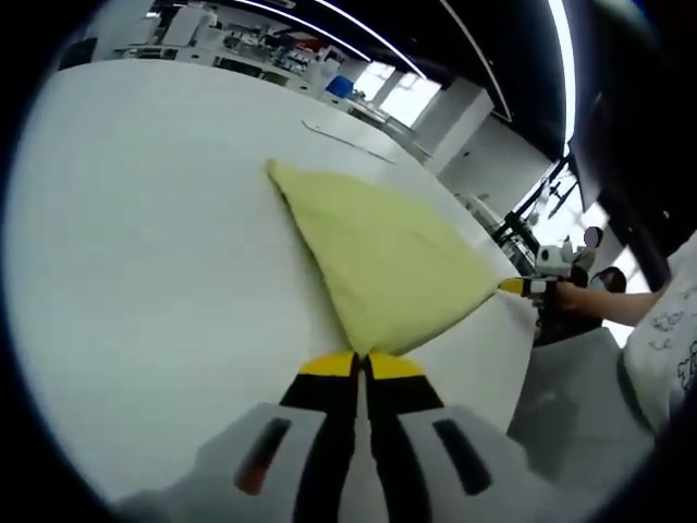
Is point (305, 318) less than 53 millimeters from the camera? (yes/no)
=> no
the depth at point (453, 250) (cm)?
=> approximately 35.4 centimeters
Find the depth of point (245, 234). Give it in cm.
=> approximately 14.6 centimeters
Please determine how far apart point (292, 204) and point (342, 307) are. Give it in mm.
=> approximately 103 millimeters
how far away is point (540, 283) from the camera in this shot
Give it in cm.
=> approximately 33.0 centimeters
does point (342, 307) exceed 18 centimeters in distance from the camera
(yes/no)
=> no
